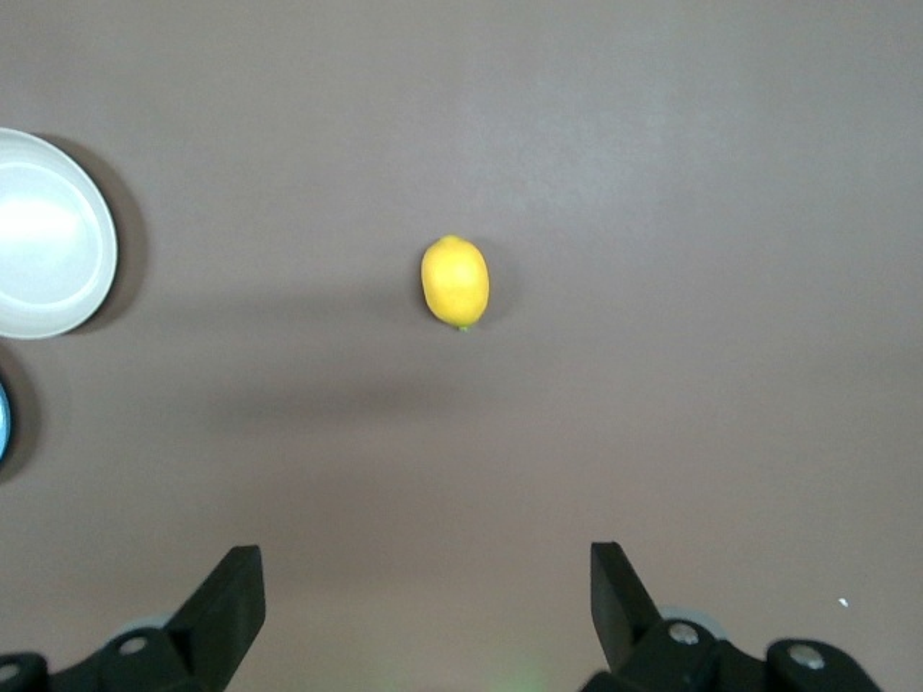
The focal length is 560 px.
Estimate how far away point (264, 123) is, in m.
0.528
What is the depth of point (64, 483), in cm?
60.0
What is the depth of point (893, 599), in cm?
62.6
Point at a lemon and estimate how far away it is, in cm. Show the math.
Pixel: (453, 270)
Endpoints: (455, 235), (455, 326)
Apparent span = 326 - 235 = 91 px
Physical span ≈ 8.4 cm
Depth = focal length * physical span / apparent span = 560 * 8.4 / 91 = 51.7 cm
